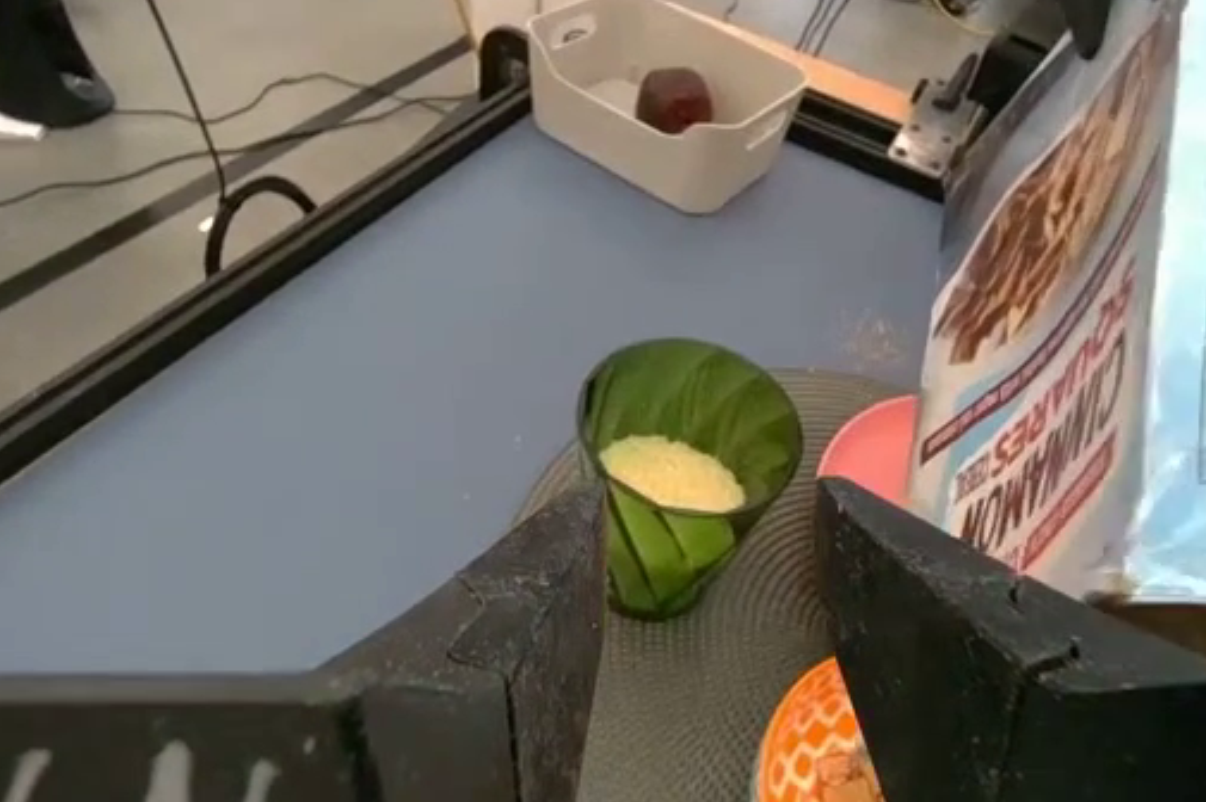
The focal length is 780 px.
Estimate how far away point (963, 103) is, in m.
0.731
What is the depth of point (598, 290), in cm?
53.1
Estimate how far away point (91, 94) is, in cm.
189.0
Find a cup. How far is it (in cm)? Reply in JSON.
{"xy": [674, 387], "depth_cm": 35.1}
